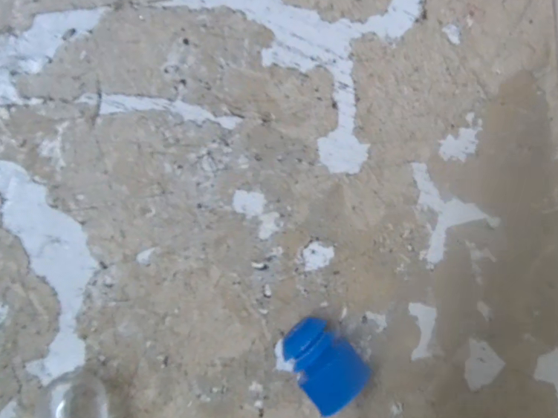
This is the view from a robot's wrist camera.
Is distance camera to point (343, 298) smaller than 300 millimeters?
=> yep
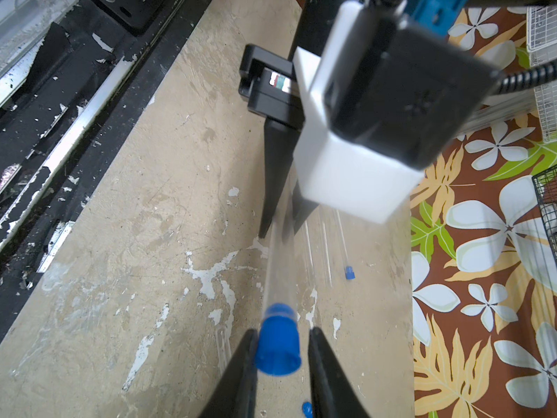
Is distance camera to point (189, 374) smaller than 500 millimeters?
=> yep
